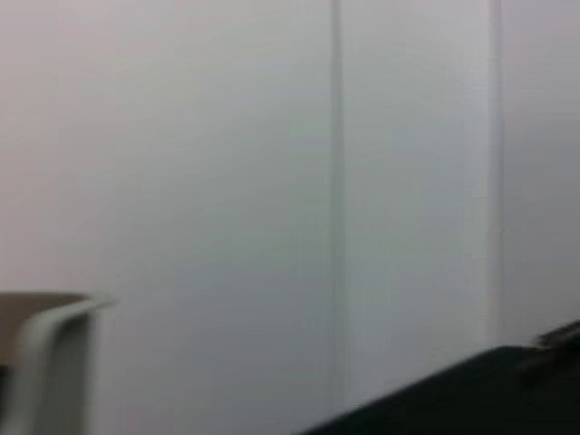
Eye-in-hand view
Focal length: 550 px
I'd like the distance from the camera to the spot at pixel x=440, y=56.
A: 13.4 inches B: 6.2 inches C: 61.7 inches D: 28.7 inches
D: 28.7 inches

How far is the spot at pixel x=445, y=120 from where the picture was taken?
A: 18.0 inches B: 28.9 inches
B: 28.9 inches

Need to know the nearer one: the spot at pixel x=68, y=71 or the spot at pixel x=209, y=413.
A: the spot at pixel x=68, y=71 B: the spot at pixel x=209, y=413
A: the spot at pixel x=68, y=71

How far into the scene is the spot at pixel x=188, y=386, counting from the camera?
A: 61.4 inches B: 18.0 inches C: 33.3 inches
B: 18.0 inches

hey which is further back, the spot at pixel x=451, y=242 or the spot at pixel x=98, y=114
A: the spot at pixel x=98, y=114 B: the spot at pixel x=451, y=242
B: the spot at pixel x=451, y=242

